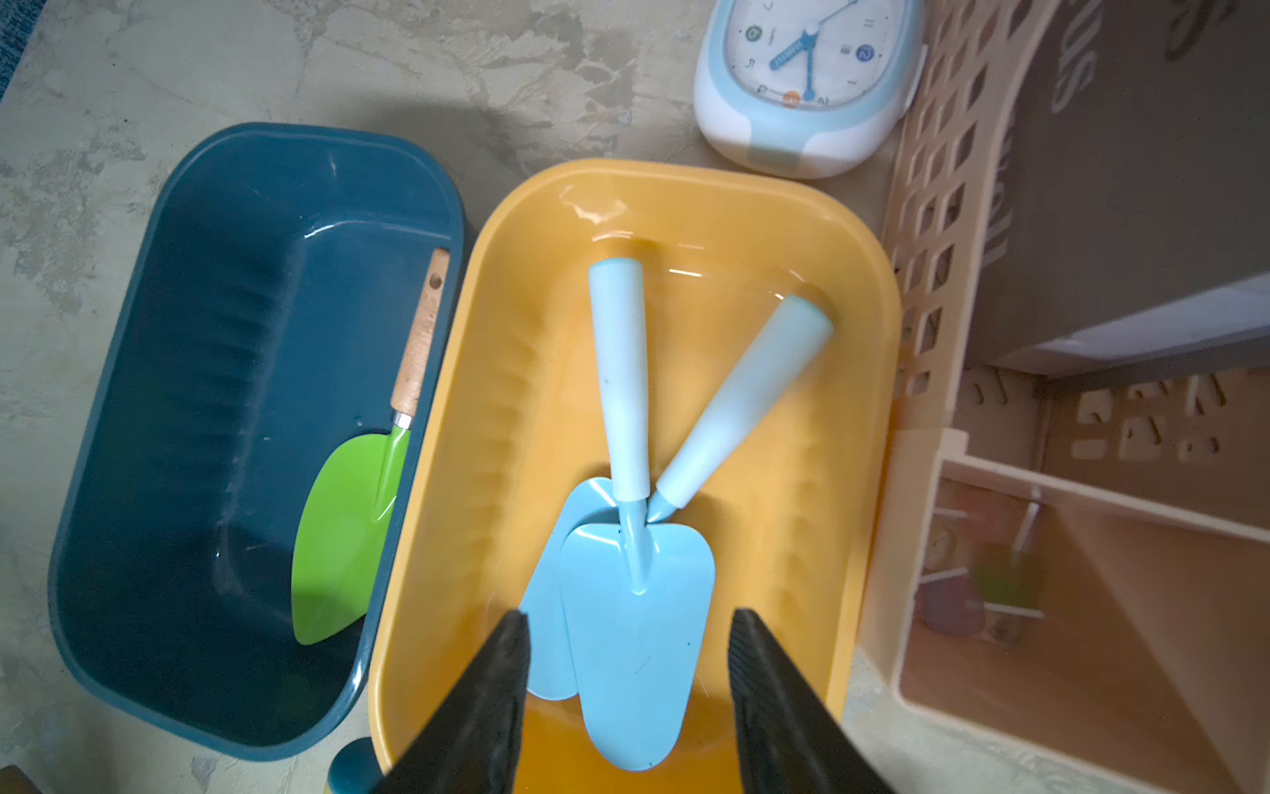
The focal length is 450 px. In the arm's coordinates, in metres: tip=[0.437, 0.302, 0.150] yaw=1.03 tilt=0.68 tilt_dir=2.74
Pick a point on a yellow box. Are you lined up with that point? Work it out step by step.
Yellow box: pixel (734, 241)
Going straight down, the gripper lands at: (657, 567)
Gap right in the picture ≈ 0.038 m
Gap up in the picture ≈ 0.137 m
Picture right, in the arm's axes = (cos(yaw), sin(yaw)) = (cos(1.03), sin(1.03)) = (0.515, 0.857)
Picture up, in the arm's axes = (-sin(yaw), cos(yaw)) = (-0.857, 0.515)
Move = gap right · picture right + gap up · picture up = 0.038 · (0.515, 0.857) + 0.137 · (-0.857, 0.515) = (-0.098, 0.103) m
Goal = tip + move = (0.437, 0.302) + (-0.098, 0.103) = (0.339, 0.405) m
Distance to move = √((-0.098)² + 0.103²) = 0.142 m
Lined up (within 0.02 m)? 0.142 ≥ 0.02, so no
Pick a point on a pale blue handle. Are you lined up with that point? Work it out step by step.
Pale blue handle: pixel (796, 332)
Going straight down, the gripper lands at: (657, 567)
Gap right in the picture ≈ 0.061 m
Gap up in the picture ≈ 0.093 m
Picture right, in the arm's axes = (cos(yaw), sin(yaw)) = (cos(1.03), sin(1.03)) = (0.515, 0.857)
Picture up, in the arm's axes = (-sin(yaw), cos(yaw)) = (-0.857, 0.515)
Move = gap right · picture right + gap up · picture up = 0.061 · (0.515, 0.857) + 0.093 · (-0.857, 0.515) = (-0.048, 0.100) m
Goal = tip + move = (0.437, 0.302) + (-0.048, 0.100) = (0.389, 0.402) m
Distance to move = √((-0.048)² + 0.100²) = 0.111 m
Lined up (within 0.02 m)? 0.111 ≥ 0.02, so no
